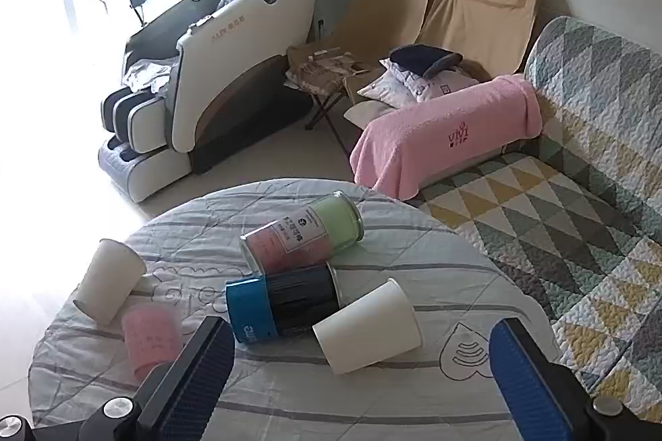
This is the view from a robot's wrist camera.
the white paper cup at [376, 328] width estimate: 6.0 cm.
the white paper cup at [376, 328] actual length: 8.7 cm.
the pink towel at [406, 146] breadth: 20.0 cm.
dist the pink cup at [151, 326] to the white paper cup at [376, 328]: 21.7 cm.
